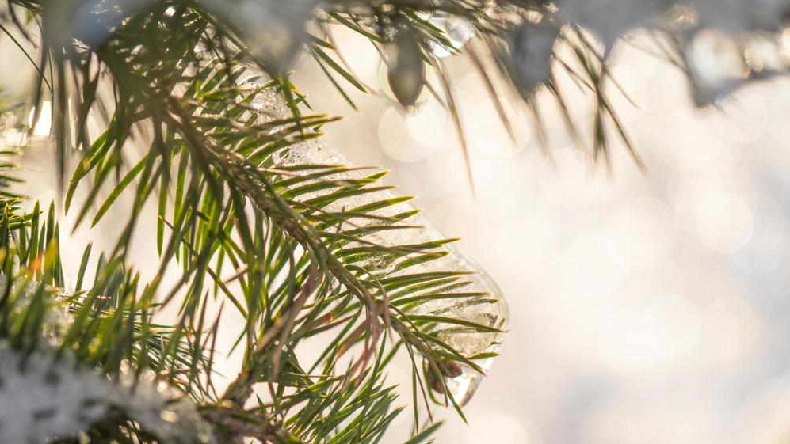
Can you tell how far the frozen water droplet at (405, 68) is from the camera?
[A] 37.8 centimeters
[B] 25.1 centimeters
[B]
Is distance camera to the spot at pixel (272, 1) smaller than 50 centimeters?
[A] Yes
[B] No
[A]
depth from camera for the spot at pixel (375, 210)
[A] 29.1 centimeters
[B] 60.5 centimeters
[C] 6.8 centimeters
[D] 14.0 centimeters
[A]
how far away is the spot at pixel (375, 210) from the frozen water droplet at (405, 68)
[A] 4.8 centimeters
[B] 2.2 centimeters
[A]
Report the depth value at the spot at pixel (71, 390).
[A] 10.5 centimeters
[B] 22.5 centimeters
[B]
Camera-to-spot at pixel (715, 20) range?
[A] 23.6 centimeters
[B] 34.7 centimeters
[A]
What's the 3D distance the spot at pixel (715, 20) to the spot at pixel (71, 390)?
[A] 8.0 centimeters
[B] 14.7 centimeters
[B]
